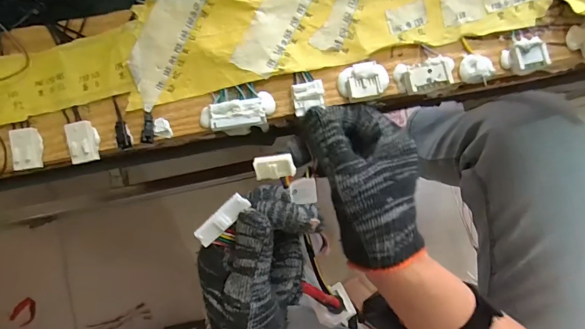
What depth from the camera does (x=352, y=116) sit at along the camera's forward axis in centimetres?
25.9

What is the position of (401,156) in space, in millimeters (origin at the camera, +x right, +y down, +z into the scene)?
(75, -5, 248)

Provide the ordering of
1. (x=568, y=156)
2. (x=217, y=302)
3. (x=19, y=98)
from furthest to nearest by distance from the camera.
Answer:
(x=568, y=156) > (x=19, y=98) > (x=217, y=302)

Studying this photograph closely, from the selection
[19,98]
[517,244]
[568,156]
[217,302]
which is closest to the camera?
[217,302]

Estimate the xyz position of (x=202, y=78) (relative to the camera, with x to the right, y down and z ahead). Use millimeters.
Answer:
(-64, -61, 257)

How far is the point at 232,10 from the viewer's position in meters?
0.26

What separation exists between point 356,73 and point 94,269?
1.08m

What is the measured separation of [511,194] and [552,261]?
0.08 metres

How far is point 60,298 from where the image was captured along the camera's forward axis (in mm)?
1012

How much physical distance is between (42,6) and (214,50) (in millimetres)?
145

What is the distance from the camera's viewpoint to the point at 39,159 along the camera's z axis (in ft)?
0.81

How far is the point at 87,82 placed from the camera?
25.5 cm

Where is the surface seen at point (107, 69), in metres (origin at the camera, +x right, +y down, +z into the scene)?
(-0.131, -0.067, 0.255)

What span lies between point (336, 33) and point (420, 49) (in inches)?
2.46

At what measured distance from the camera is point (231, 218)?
22.0 centimetres

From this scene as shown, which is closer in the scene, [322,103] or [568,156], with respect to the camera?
[322,103]

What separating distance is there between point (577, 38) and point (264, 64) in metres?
0.23

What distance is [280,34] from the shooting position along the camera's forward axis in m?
0.26

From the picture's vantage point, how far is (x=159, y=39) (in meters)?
0.26

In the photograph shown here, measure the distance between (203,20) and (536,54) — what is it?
24.1 cm

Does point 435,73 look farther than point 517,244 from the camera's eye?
No

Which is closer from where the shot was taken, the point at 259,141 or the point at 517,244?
the point at 259,141

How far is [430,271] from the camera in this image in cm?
25.0
